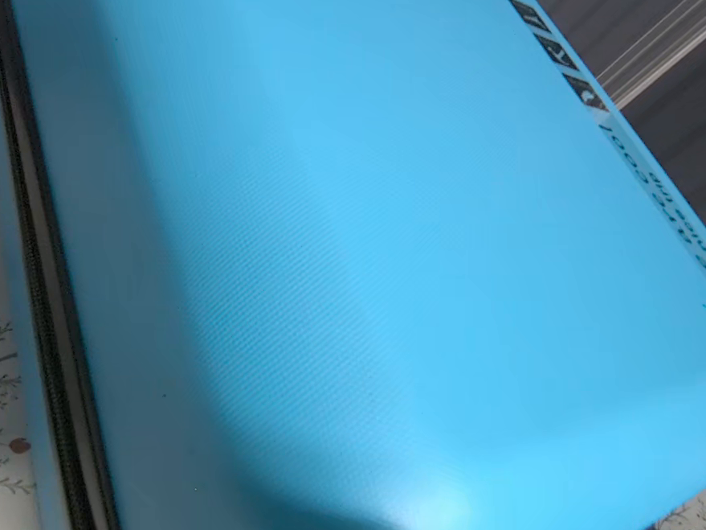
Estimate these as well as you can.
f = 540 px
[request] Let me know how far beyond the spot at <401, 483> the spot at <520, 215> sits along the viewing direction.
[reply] The spot at <520, 215> sits 6.7 cm further back.
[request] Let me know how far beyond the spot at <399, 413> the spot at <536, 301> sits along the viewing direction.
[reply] The spot at <536, 301> sits 4.4 cm further back.
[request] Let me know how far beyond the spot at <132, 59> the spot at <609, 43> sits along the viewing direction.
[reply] The spot at <609, 43> sits 61.5 cm further back.
